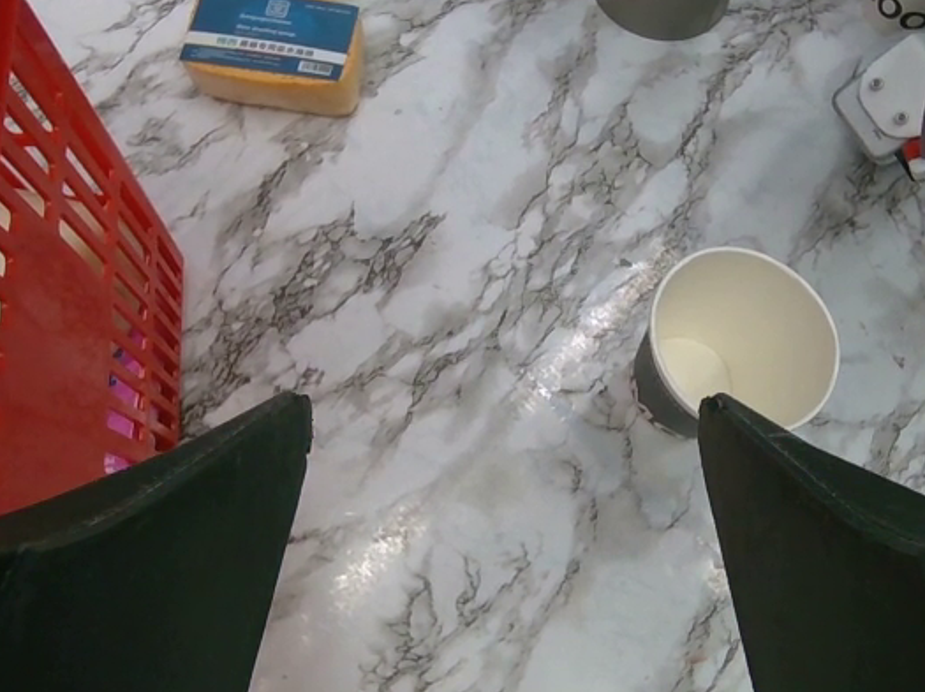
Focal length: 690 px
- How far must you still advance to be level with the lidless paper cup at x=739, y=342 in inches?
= 6.5
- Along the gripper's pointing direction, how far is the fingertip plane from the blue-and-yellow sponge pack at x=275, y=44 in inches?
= 12.9
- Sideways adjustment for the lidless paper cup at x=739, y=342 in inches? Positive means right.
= 5.0
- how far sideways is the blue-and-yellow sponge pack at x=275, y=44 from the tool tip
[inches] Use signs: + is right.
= -6.0
